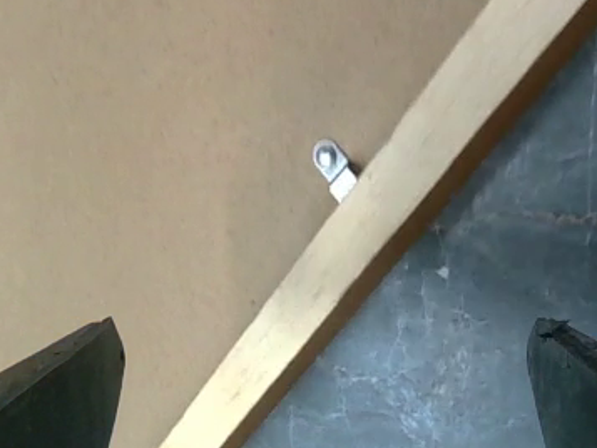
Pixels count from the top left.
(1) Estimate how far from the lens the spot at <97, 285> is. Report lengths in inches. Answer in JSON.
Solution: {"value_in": 9.7}
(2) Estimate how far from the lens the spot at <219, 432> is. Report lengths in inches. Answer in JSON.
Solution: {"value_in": 7.9}
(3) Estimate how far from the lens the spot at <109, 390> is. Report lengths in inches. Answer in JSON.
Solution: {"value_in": 5.6}
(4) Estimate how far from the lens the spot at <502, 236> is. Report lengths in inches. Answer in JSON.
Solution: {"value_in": 6.4}
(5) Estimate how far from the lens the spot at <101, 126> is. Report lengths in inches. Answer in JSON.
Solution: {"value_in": 9.1}
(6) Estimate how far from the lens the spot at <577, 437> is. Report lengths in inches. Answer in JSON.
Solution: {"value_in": 4.6}
